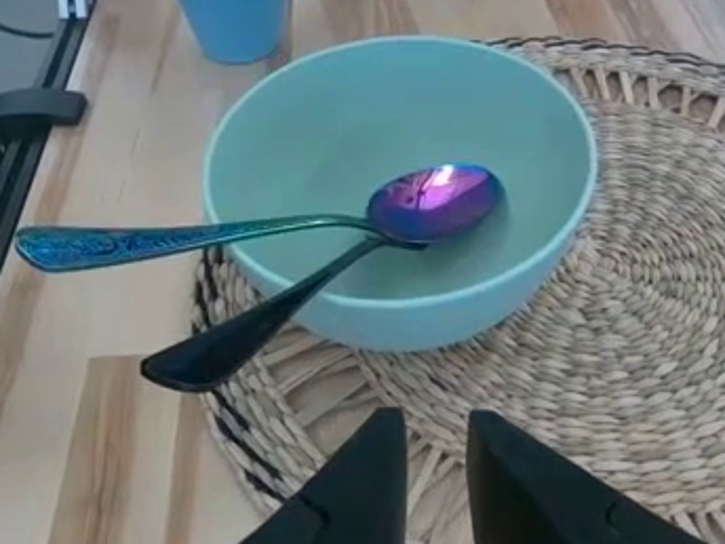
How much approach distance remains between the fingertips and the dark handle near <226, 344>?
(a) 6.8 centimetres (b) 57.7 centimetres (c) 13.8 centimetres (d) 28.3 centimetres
a
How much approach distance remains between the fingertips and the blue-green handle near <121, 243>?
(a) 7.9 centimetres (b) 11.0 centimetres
b
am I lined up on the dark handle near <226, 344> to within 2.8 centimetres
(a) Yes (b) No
b
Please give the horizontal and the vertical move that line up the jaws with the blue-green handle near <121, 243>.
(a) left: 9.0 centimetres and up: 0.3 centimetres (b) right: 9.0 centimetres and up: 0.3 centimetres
a
